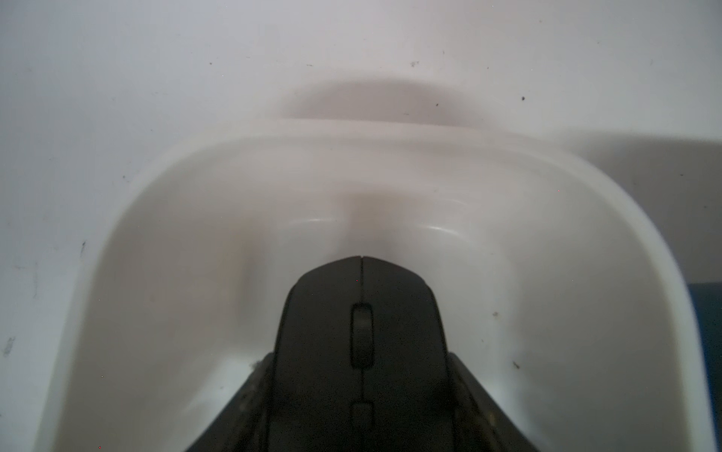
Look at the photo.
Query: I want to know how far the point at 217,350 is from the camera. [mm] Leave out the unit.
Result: 118
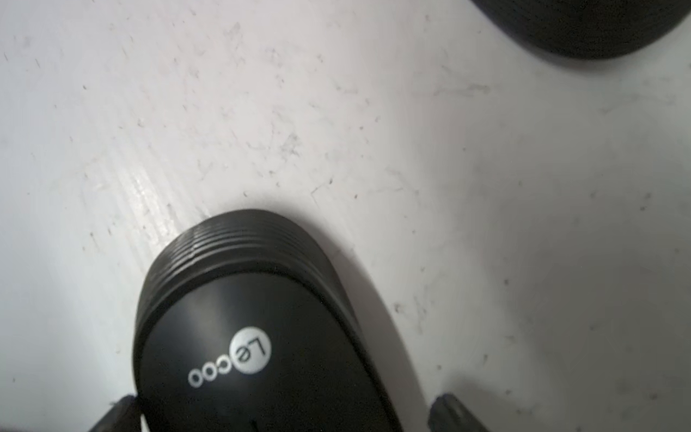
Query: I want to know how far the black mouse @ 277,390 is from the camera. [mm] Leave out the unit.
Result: 83
